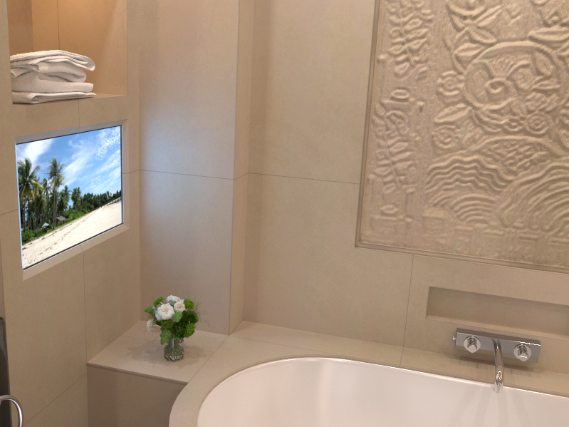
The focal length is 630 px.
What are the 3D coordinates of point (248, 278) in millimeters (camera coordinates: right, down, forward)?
(-143, 255, 2477)

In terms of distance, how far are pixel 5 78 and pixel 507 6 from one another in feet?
5.01

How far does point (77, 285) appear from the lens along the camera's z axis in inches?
79.2

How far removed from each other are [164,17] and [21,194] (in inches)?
32.5

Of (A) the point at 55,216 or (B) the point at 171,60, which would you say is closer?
(A) the point at 55,216

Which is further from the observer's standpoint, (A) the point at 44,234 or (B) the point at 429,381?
(B) the point at 429,381

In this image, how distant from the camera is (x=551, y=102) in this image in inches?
81.7

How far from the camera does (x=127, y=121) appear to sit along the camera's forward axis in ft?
7.26

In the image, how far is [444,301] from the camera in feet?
7.64

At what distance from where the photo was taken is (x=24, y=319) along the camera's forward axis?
1.77 metres

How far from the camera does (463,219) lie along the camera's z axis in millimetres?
2231

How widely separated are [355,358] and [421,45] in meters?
1.11

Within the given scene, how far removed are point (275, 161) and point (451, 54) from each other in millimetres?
713

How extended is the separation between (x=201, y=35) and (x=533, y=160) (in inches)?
47.1

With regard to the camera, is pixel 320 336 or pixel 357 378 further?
pixel 320 336

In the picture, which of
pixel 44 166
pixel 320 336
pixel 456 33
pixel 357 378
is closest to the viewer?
pixel 44 166

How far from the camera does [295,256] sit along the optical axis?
2.40m

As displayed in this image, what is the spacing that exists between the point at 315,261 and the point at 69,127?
3.32 ft

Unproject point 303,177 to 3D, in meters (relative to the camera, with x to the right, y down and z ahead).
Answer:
(0.07, -0.13, 2.33)

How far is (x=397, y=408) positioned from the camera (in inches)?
86.9

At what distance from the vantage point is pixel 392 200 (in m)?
2.28

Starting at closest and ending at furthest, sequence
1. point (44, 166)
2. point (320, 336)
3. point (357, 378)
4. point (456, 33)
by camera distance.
1. point (44, 166)
2. point (456, 33)
3. point (357, 378)
4. point (320, 336)

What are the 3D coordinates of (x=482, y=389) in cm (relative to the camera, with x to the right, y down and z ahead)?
(67, 60, 216)
